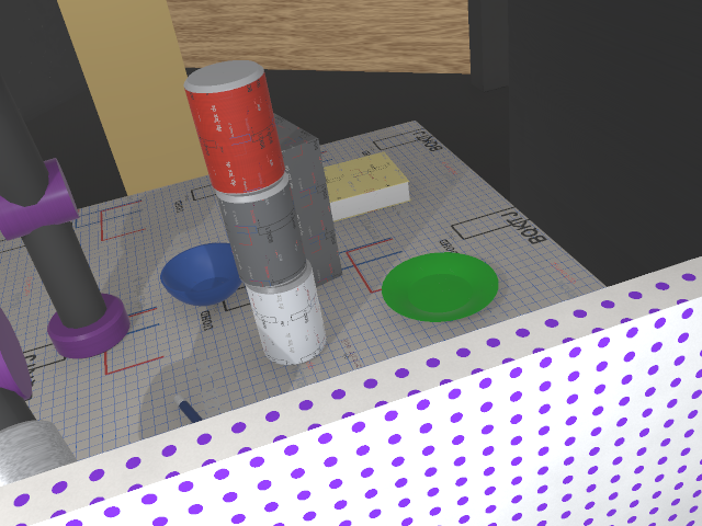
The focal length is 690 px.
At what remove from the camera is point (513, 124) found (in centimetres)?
137.1

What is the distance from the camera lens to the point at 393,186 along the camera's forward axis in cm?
103.7

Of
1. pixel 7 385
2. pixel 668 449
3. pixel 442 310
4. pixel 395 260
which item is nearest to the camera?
pixel 668 449

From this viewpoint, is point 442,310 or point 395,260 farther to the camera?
point 395,260

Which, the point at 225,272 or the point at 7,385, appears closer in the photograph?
the point at 7,385

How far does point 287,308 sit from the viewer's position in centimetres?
73.5

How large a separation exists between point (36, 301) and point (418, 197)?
1.875 feet

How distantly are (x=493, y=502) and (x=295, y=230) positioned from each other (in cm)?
46.7

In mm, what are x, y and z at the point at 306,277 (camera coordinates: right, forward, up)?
(-47, 736, -16)

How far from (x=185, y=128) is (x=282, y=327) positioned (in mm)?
1761

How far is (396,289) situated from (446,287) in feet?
0.205

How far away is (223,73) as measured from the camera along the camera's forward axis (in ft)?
2.055

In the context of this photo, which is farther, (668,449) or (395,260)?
(395,260)

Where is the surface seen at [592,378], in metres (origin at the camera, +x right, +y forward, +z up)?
(0.089, 0.254, -0.042)

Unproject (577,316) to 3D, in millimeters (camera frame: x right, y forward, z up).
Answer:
(82, 250, -19)

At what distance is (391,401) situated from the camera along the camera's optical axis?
8.96 inches

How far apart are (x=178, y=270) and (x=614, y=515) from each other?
723mm

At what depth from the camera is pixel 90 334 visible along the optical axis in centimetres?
83.0

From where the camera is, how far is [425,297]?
84.7cm

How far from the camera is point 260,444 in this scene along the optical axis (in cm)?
22.0

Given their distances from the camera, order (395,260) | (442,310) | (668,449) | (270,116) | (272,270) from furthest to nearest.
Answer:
(395,260)
(442,310)
(272,270)
(270,116)
(668,449)

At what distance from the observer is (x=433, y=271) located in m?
0.886

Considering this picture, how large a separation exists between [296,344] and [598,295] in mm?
534
